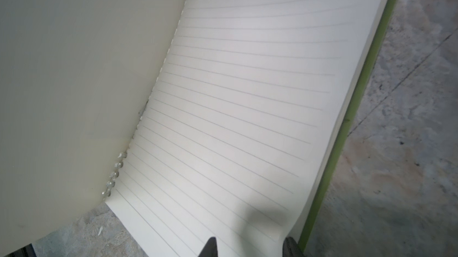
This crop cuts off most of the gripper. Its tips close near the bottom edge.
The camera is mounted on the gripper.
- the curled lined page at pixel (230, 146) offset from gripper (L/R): Left by 1.2cm
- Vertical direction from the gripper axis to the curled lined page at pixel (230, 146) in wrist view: Up
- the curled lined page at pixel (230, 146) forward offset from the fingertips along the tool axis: 4.9cm
